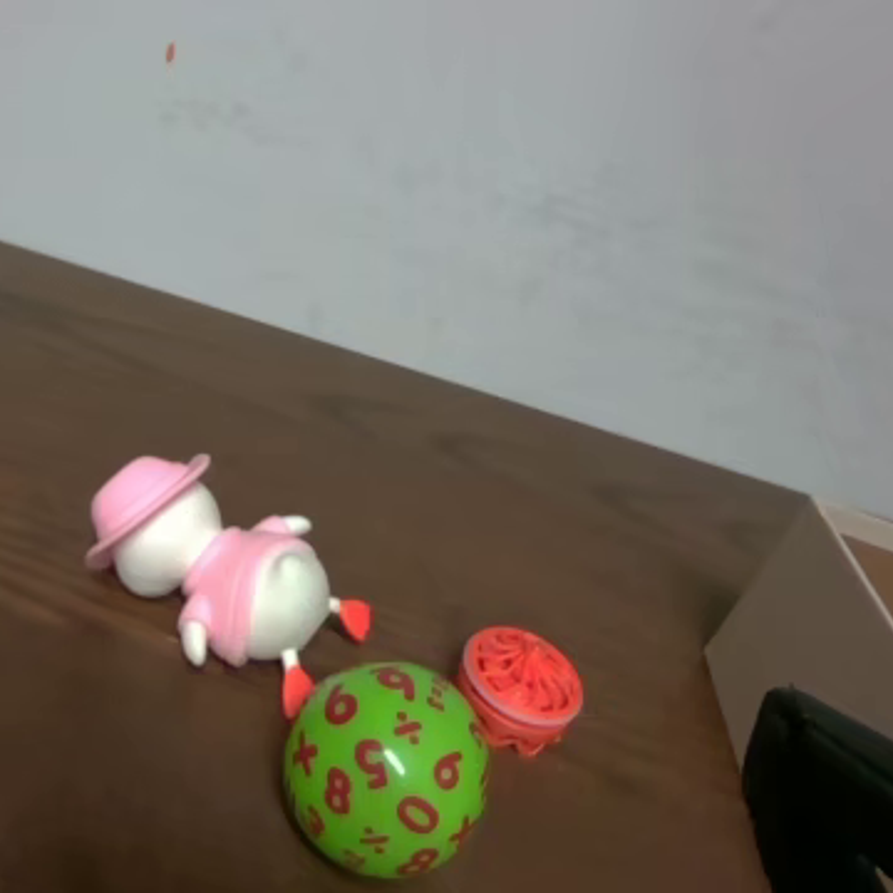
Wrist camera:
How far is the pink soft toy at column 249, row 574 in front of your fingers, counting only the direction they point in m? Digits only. 0.188
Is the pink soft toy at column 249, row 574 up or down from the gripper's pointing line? down
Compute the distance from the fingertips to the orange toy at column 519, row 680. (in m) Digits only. 0.251
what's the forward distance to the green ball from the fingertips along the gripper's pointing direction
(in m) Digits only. 0.102
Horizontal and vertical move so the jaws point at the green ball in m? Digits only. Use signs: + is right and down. [0.012, 0.112]
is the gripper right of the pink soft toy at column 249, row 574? yes
